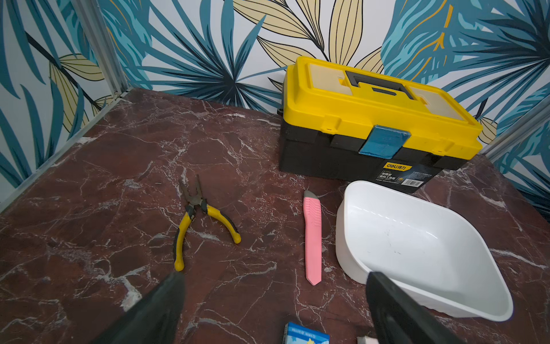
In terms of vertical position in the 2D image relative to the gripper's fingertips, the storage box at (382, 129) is further up.
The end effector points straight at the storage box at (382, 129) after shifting 7.0 inches right and 0.1 inches up.
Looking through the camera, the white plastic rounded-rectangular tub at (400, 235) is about 14.7 inches away.
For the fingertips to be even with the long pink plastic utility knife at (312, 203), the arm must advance 9.6 inches.
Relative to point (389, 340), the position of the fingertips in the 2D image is higher.
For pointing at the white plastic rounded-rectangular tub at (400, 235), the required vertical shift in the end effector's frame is down.
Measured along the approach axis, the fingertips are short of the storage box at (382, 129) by 9.8 inches.
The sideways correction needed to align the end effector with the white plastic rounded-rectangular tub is 9.6 inches right.
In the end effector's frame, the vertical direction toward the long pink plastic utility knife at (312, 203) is down.
